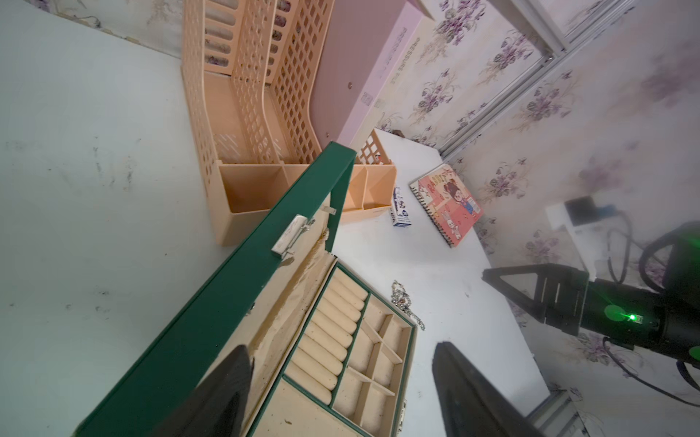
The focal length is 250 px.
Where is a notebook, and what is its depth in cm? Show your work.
Position in the image: (446, 199)
Endpoints: (428, 173), (468, 231)
Span in pixels = sqrt((468 - 428)^2 + (231 - 173)^2) = 70 px
Actual span: about 19.4 cm
Depth = focal length * actual span / span in pixels = 250 * 19.4 / 70 = 69.3 cm
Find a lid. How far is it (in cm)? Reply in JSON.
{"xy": [164, 375], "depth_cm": 10.7}
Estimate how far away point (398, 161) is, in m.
0.691
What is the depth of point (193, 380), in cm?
10.9
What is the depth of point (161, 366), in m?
0.109
